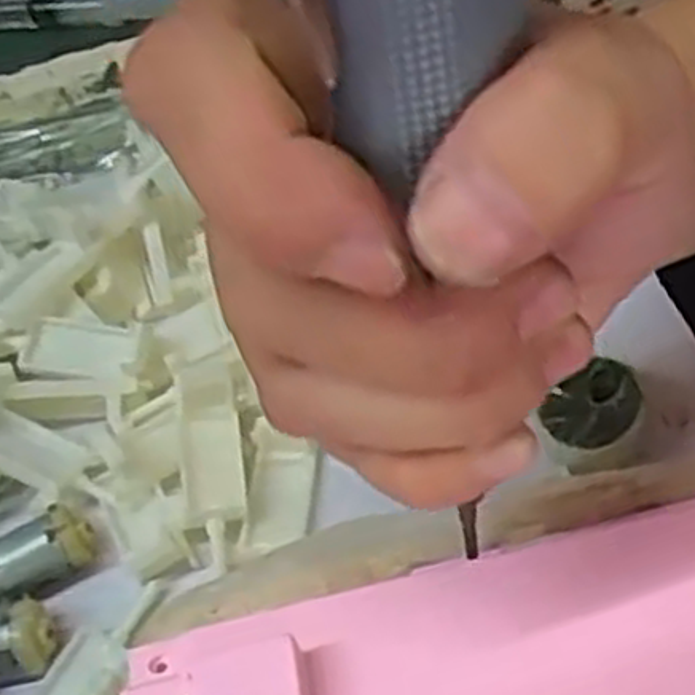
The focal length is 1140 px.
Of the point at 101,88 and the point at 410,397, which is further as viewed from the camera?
the point at 101,88

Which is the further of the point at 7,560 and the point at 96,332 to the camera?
the point at 96,332

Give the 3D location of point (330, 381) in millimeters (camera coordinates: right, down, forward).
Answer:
(-2, 5, 174)

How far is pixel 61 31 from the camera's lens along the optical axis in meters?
0.495

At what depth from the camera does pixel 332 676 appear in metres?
0.244

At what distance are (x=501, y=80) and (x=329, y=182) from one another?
26 millimetres

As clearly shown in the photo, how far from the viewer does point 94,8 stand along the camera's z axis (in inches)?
19.16

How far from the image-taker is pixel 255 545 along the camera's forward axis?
0.327 metres

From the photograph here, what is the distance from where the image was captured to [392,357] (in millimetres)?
168

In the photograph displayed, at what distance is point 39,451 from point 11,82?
17.9 cm

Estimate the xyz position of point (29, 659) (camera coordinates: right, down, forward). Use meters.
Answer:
(-0.083, 0.081, 0.311)

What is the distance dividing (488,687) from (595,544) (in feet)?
0.137

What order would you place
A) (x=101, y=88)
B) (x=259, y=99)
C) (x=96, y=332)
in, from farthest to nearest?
(x=101, y=88) > (x=96, y=332) > (x=259, y=99)

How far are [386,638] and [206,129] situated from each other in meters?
0.135

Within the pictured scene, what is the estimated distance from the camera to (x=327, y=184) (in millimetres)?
147

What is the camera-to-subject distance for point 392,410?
176mm

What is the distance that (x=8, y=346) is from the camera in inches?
14.23

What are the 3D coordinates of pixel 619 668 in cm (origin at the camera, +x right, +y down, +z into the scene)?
(5.6, 6.6, 23.3)

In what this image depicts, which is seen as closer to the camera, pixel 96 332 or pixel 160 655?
pixel 160 655

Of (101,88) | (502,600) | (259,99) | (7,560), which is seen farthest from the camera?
(101,88)

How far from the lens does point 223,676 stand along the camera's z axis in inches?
9.51

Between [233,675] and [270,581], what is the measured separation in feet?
0.137

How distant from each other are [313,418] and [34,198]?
251mm
